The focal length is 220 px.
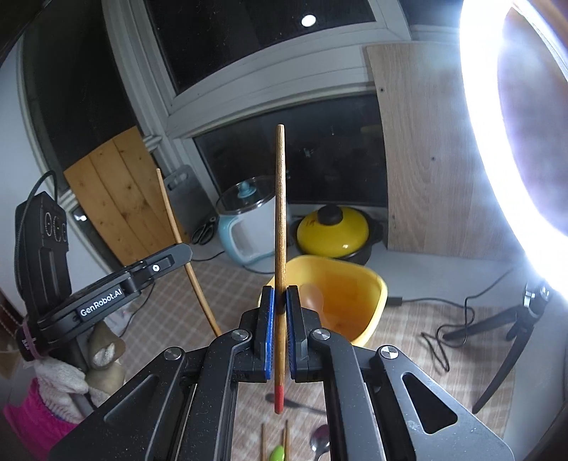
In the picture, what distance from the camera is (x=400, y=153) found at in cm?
31.6

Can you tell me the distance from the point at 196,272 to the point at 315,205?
1.270ft

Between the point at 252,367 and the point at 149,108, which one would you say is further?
the point at 149,108

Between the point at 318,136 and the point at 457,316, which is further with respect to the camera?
the point at 318,136

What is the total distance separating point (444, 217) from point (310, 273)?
28.5 cm

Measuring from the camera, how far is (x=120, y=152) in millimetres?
473

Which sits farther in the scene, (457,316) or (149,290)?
(149,290)

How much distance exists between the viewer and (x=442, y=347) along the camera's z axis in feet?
0.777

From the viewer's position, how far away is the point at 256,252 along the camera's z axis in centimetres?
51.7

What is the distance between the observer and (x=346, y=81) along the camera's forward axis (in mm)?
310

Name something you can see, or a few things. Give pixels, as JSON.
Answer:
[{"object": "metal spoon", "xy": [319, 443]}, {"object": "matching chopstick", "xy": [279, 213]}, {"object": "green spoon", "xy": [277, 454]}, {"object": "tripod", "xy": [507, 337]}, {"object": "yellow bin", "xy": [369, 316]}]

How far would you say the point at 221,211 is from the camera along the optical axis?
0.478m

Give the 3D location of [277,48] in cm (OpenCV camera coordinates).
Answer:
(-0.5, -36.8, 31.4)

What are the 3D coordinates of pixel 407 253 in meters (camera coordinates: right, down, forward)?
(0.273, 0.039, 0.411)

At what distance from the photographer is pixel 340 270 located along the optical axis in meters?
0.275

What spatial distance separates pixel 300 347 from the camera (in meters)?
0.073

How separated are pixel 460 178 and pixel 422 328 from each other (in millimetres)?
264

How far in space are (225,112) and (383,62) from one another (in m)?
0.378
